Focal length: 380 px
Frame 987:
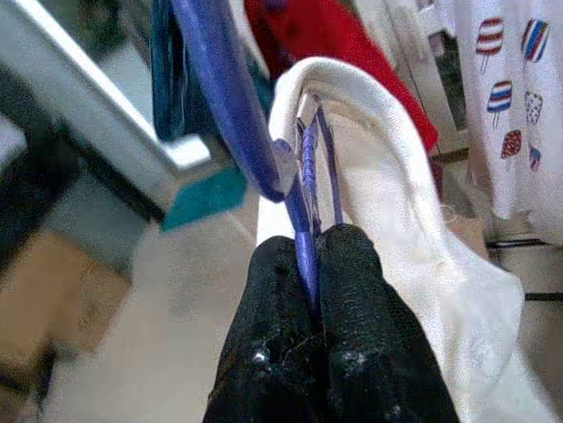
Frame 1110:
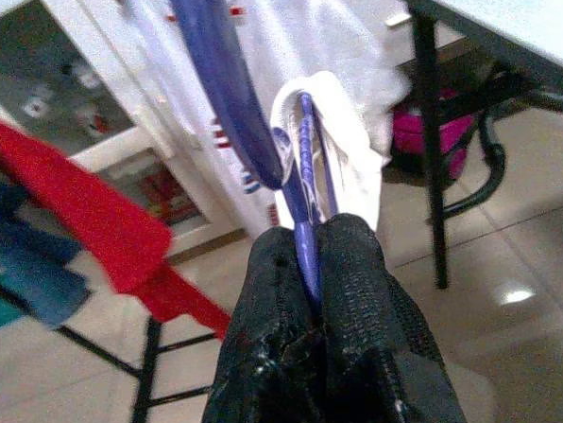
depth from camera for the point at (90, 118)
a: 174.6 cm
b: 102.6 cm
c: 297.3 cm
b: 102.6 cm
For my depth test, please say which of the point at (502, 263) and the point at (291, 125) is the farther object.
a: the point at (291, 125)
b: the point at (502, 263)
b: the point at (502, 263)
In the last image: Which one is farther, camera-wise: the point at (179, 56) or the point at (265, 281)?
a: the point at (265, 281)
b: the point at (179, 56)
b: the point at (179, 56)
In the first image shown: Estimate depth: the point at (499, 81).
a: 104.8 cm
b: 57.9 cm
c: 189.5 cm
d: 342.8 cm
b: 57.9 cm
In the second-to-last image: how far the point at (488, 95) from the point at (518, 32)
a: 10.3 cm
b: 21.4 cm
a: 10.3 cm
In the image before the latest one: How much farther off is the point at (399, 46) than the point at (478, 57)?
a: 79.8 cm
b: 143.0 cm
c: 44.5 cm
c: 44.5 cm
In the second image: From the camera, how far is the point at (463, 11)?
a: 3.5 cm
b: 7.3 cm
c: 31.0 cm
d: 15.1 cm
c: 31.0 cm
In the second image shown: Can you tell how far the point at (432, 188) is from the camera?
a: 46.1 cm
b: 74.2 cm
b: 74.2 cm
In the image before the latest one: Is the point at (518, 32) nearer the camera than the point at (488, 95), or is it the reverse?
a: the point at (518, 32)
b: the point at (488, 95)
a: the point at (518, 32)
